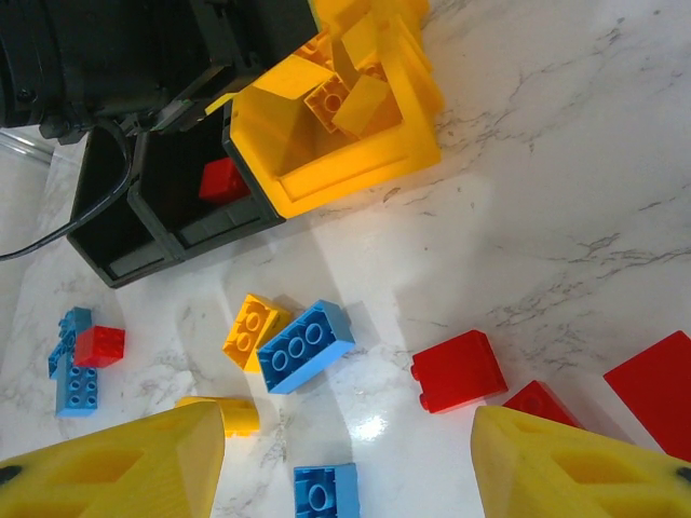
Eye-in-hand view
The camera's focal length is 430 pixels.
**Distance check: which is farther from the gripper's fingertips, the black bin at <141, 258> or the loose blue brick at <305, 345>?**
black bin

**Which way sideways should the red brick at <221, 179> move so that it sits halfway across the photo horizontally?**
right

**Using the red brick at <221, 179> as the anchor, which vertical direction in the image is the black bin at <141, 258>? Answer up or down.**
down

